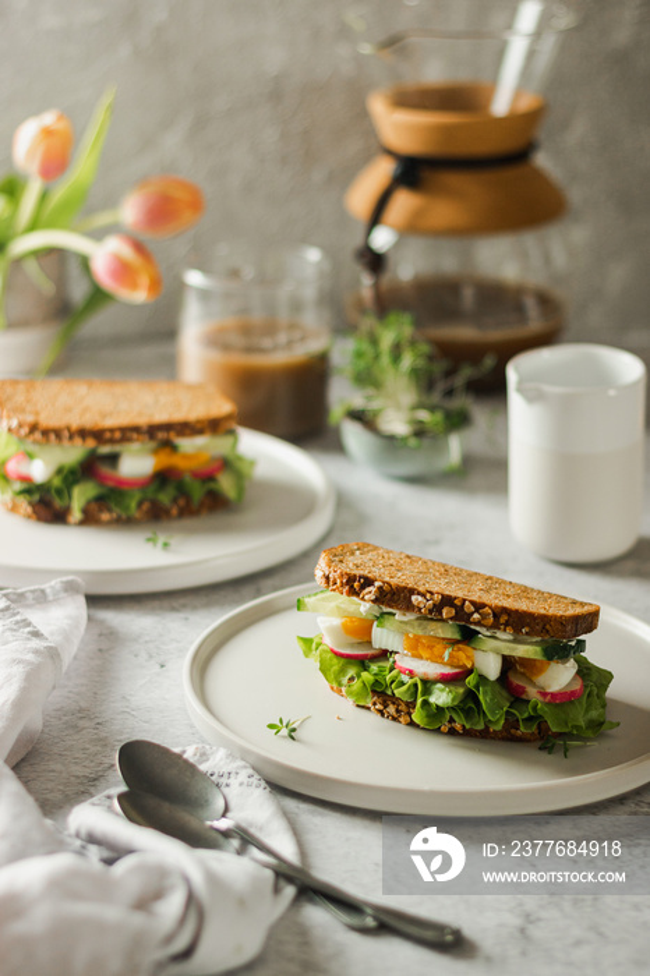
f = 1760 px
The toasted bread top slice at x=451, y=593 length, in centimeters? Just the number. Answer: 11.2
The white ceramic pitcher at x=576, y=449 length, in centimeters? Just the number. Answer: 10.2
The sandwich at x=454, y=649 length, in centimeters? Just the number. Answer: 12.5
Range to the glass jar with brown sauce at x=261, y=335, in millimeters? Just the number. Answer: 993
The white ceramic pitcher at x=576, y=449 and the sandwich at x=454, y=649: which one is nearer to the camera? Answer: sandwich
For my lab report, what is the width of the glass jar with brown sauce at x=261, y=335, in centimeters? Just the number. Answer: 8.8
